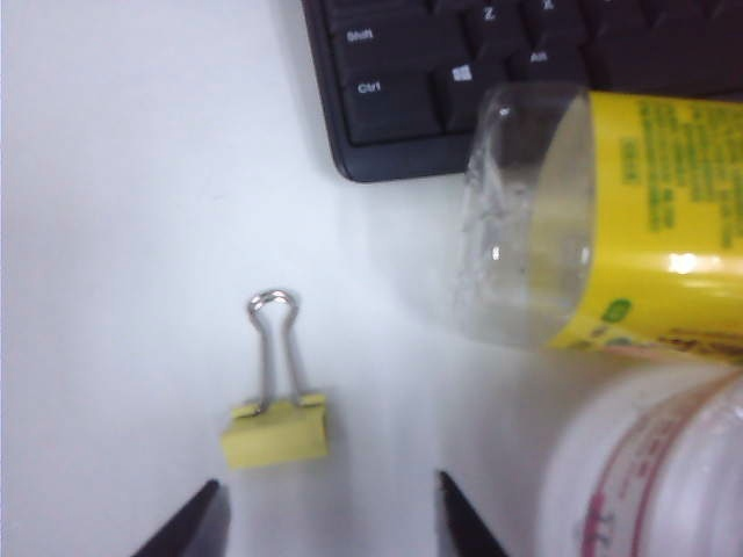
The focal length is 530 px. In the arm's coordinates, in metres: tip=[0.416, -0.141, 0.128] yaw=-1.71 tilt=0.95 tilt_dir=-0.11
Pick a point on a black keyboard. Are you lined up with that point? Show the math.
Black keyboard: pixel (406, 69)
Going straight down, the gripper lands at: (349, 504)
Offset right in the picture ~ 0.013 m
Offset up in the picture ~ 0.120 m
Picture right, in the arm's axes = (cos(yaw), sin(yaw)) = (cos(-1.71), sin(-1.71)) = (-0.139, -0.990)
Picture up, in the arm's axes = (-sin(yaw), cos(yaw)) = (0.990, -0.139)
Move = offset right * picture right + offset up * picture up = 0.013 * (-0.139, -0.990) + 0.120 * (0.990, -0.139) = (0.117, -0.030) m
Target = tip + move = (0.416, -0.141) + (0.117, -0.030) = (0.533, -0.171) m
Distance to move = sqrt(0.117**2 + (-0.030)**2) = 0.121 m
Lined up (within 0.02 m)? 0.121 >= 0.02, so no
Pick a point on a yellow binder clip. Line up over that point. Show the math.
Yellow binder clip: pixel (269, 432)
Going straight down, the gripper lands at: (349, 504)
Offset right in the picture ~ -0.020 m
Offset up in the picture ~ 0.015 m
Picture right, in the arm's axes = (cos(yaw), sin(yaw)) = (cos(-1.71), sin(-1.71)) = (-0.139, -0.990)
Picture up, in the arm's axes = (-sin(yaw), cos(yaw)) = (0.990, -0.139)
Move = offset right * picture right + offset up * picture up = -0.020 * (-0.139, -0.990) + 0.015 * (0.990, -0.139) = (0.018, 0.018) m
Target = tip + move = (0.416, -0.141) + (0.018, 0.018) = (0.434, -0.123) m
Distance to move = sqrt(0.018**2 + 0.018**2) = 0.025 m
Lined up before the move (within 0.02 m)? 0.025 >= 0.02, so no
